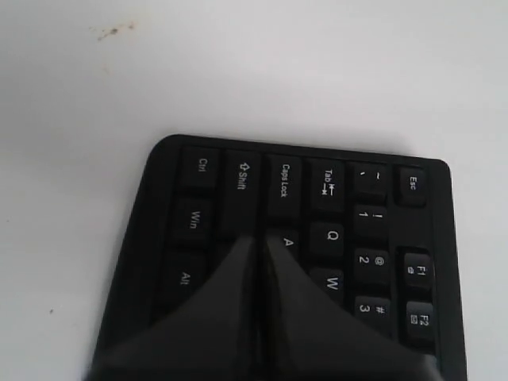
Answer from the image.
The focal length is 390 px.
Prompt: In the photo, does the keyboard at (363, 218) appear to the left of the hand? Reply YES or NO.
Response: NO

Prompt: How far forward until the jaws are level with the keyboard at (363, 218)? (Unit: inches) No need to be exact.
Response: It's 2 in.

